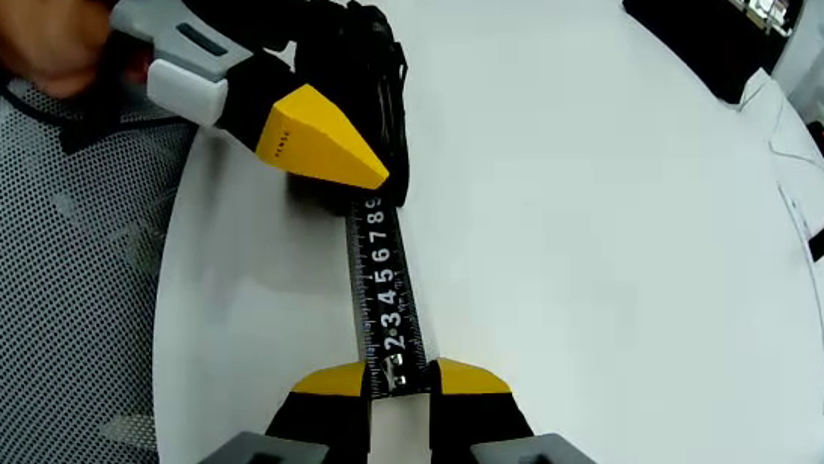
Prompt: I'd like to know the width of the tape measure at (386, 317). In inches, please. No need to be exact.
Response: 1 inch.

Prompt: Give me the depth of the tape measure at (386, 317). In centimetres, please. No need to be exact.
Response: 11 centimetres.

